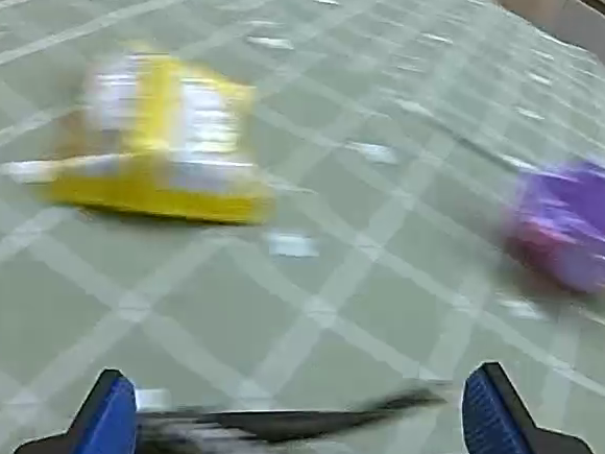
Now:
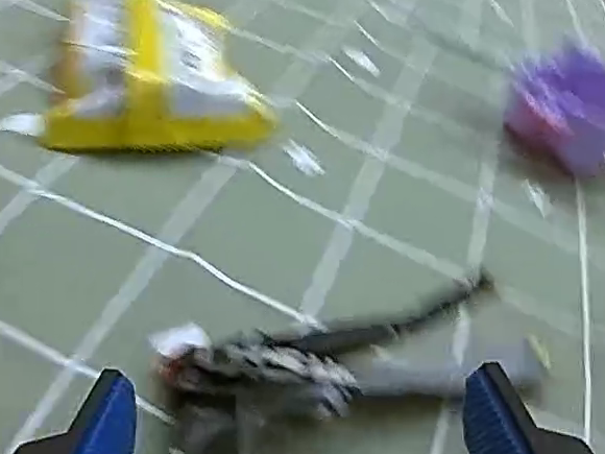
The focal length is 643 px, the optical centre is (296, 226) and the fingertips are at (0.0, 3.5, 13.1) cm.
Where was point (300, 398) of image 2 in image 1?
out of view
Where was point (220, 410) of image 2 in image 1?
out of view
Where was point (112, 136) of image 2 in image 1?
[106, 195]
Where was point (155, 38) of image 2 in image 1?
[166, 106]
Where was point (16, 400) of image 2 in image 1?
out of view
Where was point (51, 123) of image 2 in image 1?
[55, 173]
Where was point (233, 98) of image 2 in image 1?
[231, 175]
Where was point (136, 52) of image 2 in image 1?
[145, 117]
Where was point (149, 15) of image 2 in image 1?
[165, 82]
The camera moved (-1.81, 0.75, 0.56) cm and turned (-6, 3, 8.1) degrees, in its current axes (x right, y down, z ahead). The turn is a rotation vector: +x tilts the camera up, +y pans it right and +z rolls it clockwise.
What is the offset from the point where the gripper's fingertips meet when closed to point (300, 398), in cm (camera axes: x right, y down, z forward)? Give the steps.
Same point in image 1: out of view, so can't triangulate
Depth by eye ≈ 15.0 cm
Right of the camera = (x - centre x) * depth / focal length = (300 - 296) * 15.0 / 643 = 0.1 cm
Down from the camera = (y - centre y) * depth / focal length = (398 - 226) * 15.0 / 643 = 4.0 cm
Offset = (right, down, depth) - fingertips = (0.1, 4.0, 15.0) - (0.0, 3.5, 13.1) = (0.1, 0.5, 1.9) cm
Between the fingers? no
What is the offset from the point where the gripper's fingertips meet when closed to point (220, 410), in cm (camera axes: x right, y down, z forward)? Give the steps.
Same point in image 1: out of view, so can't triangulate
Depth by eye ≈ 14.8 cm
Right of the camera ≈ -1.8 cm
Down from the camera ≈ 4.4 cm
Offset = (right, down, depth) - fingertips = (-1.8, 4.4, 14.8) - (0.0, 3.5, 13.1) = (-1.8, 0.9, 1.7) cm
Between the fingers? maybe
